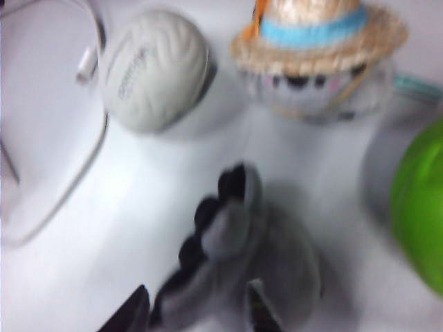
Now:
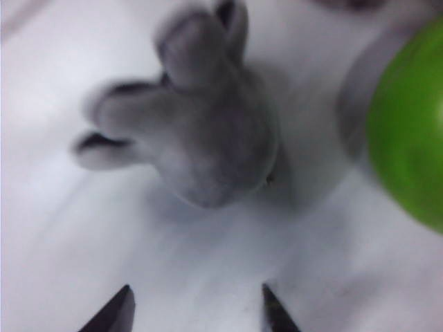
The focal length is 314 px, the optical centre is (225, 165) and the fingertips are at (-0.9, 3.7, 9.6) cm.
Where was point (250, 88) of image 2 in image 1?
[278, 230]
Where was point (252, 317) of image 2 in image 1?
out of view
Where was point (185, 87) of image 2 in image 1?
[224, 259]
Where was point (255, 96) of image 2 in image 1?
[284, 236]
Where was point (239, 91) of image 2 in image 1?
[270, 239]
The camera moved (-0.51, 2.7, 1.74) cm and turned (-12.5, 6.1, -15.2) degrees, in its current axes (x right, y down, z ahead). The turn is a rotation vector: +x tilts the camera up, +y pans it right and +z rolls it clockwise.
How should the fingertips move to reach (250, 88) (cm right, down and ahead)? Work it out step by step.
Same point in image 1: (278, 230)
Lens distortion: small
With the camera's turn undone = (278, 230) rotated by (12.5, -6.1, 15.2) degrees = (234, 168)
Shift in y = 168 - 88 = 80 px
Pixels from centre = 168 - 165 = 3 px
Depth = (focal length * move down - pixels from centre * move ahead) / shift = (314 * 2.7 - 3 * 1.74) / 80 = (847.8 - 5.22) / 80 = 842.58 / 80 = 10.5 cm
Right of the camera = (x - centre x) * depth / focal length = (250 - 225) * 10.5 / 314 = 0.8 cm
Down from the camera = (y - centre y) * depth / focal length = (88 - 165) * 10.5 / 314 = -2.6 cm
Offset = (right, down, depth) - fingertips = (0.8, -2.6, 10.5) - (-0.9, 3.7, 9.6) = (1.7, -6.3, 0.9) cm
Between the fingers? no
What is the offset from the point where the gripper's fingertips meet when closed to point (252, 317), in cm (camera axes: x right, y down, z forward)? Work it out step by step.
Same point in image 1: out of view, so can't triangulate
Depth by eye ~ 14.6 cm
Right of the camera = (x - centre x) * depth / focal length = (252 - 225) * 14.6 / 314 = 1.3 cm
Down from the camera = (y - centre y) * depth / focal length = (317 - 165) * 14.6 / 314 = 7.1 cm
Offset = (right, down, depth) - fingertips = (1.3, 7.1, 14.6) - (-0.9, 3.7, 9.6) = (2.2, 3.4, 5.0) cm
Between the fingers? no
